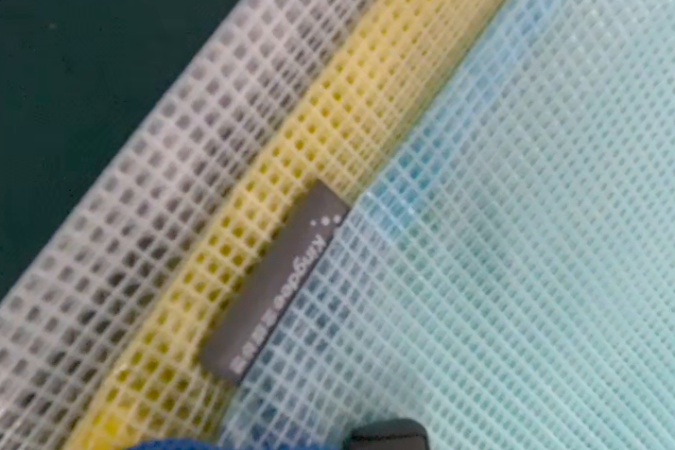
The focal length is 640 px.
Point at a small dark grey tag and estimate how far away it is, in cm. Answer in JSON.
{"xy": [243, 330], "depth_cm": 10.3}
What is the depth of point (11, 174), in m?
0.09
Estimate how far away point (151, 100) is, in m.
0.10
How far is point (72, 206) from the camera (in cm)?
9.4
